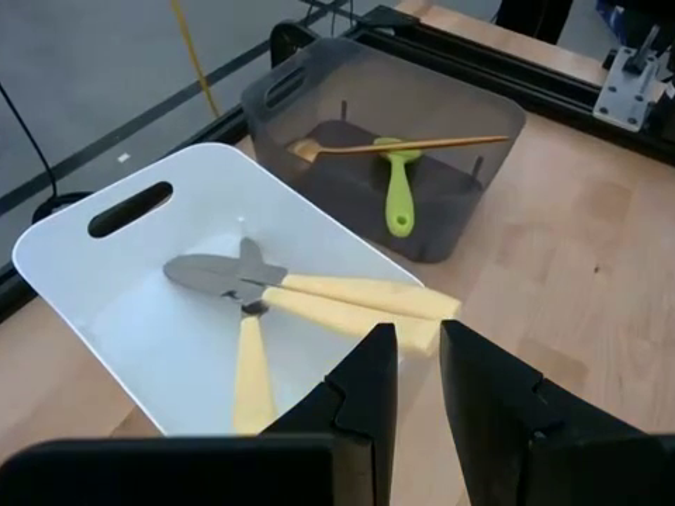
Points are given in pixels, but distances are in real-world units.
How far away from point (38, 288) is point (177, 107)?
1781 millimetres

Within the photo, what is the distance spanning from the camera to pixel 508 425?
0.206 ft

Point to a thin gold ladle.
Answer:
[402,145]

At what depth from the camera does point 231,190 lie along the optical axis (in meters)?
0.324

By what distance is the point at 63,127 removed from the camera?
174.2 centimetres

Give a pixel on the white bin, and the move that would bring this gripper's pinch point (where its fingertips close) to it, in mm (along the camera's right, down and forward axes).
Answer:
[89, 304], offset (-174, 12, 190)

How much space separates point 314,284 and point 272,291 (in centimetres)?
2.6

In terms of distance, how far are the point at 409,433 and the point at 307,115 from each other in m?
0.299

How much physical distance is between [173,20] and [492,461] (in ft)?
8.722

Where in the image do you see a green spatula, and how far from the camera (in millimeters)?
(398,197), 293 millimeters

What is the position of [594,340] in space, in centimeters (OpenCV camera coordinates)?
(18.4, 6.3, 31.2)

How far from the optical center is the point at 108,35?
2177mm

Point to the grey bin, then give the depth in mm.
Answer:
(456,229), 337 mm

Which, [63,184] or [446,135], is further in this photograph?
[63,184]

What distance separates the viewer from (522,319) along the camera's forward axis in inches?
12.65

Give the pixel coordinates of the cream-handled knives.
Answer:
[326,294]

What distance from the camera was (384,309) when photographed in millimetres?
227

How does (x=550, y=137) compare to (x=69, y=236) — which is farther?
(x=550, y=137)

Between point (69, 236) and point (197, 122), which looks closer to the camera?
point (69, 236)

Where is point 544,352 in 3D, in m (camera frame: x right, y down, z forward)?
(0.144, 0.069, 0.305)

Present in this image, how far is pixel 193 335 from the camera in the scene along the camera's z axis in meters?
0.305

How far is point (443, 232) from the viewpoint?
1.078 feet
